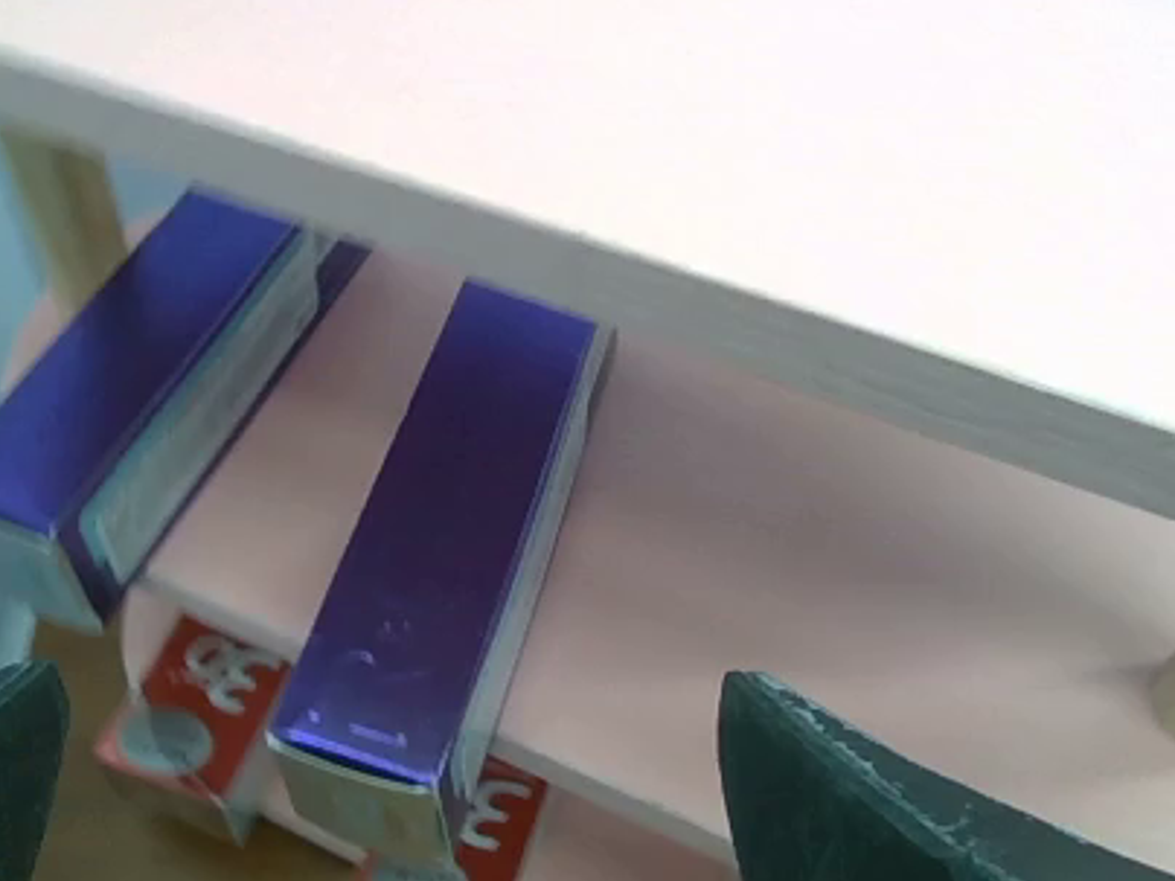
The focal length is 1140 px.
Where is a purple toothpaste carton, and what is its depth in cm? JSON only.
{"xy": [85, 466], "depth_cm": 29.0}
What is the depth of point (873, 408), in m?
0.158
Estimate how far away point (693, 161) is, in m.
0.170
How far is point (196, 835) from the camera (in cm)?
47.8
